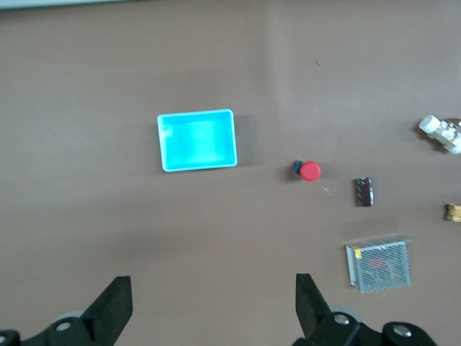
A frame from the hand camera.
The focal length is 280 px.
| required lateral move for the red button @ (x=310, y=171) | Right. |
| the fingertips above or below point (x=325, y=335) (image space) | Above. |
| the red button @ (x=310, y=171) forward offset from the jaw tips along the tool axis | 378 mm. |
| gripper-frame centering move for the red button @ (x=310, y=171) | 158 mm to the right / 39 mm up. |
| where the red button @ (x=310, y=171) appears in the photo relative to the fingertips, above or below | Above. |
